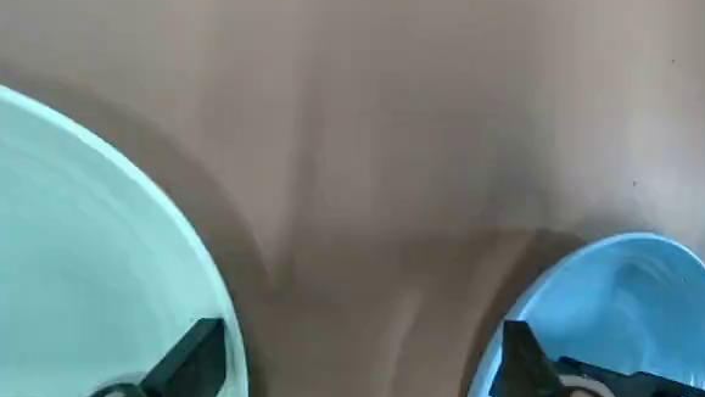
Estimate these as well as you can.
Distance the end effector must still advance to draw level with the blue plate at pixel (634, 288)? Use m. ~0.088 m
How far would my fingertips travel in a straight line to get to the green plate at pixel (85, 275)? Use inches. ~3.4 in
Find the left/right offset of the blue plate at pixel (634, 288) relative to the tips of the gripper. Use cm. 13.3 cm to the right
